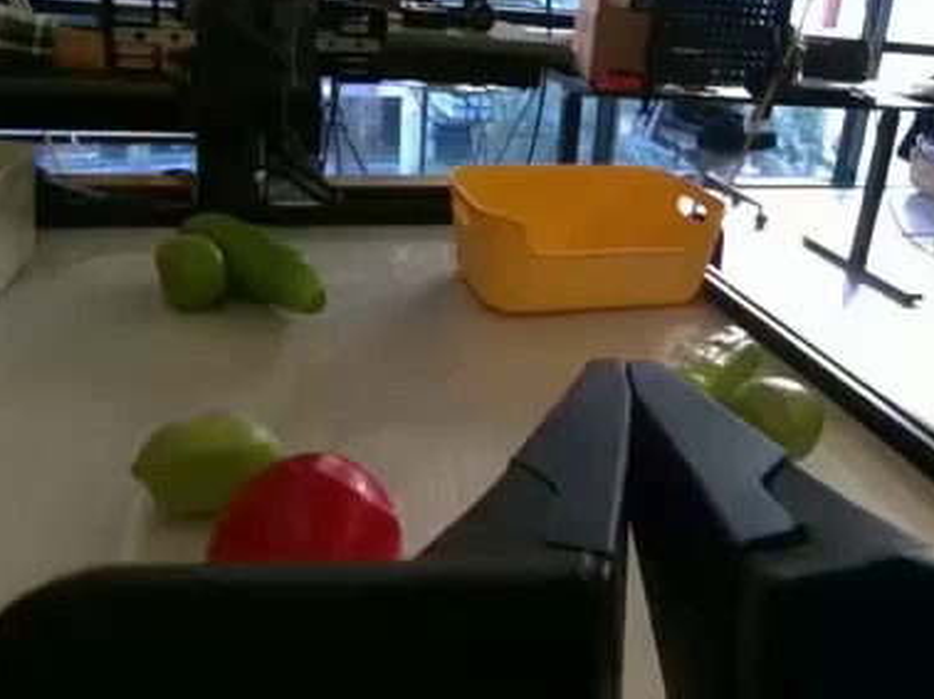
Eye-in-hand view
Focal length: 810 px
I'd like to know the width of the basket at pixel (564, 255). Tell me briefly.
The basket at pixel (564, 255) is approximately 19.4cm in width.
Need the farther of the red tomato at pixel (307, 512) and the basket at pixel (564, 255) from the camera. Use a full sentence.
Comparing how far the red tomato at pixel (307, 512) and the basket at pixel (564, 255) are from the camera, the farther is the basket.
